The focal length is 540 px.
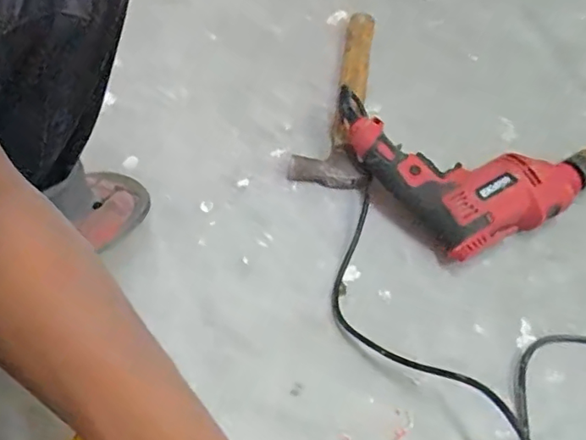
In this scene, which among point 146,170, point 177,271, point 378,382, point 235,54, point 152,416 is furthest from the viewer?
point 235,54

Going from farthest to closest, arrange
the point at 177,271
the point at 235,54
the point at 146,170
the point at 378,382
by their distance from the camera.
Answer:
the point at 235,54 > the point at 146,170 > the point at 177,271 > the point at 378,382

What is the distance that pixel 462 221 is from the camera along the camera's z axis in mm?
584

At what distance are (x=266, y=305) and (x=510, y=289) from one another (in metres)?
0.263

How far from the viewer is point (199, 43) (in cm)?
77.0

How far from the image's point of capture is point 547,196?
1.990 feet

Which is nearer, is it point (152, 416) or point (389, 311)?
point (152, 416)

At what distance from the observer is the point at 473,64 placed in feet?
2.557

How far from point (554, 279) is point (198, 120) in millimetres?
462

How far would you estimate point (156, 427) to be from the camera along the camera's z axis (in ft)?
0.794

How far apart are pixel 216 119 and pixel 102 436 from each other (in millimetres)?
511

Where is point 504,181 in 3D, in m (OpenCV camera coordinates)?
(0.224, -0.041, 0.586)

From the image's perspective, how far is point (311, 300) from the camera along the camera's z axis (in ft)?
1.913

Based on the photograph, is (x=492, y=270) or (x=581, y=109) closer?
(x=492, y=270)

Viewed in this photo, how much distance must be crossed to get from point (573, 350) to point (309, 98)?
1.416ft

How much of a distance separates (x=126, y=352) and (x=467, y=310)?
413 mm

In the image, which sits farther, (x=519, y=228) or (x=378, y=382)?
(x=519, y=228)

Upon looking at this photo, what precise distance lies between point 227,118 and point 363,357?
1.154ft

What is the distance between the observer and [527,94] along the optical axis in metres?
0.764

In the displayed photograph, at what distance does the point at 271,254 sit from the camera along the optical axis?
0.614 meters

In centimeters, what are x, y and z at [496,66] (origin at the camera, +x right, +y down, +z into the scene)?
(28.4, -21.3, 77.8)

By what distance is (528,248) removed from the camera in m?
0.609

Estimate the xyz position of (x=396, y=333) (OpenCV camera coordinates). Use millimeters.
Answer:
(109, 121, 573)
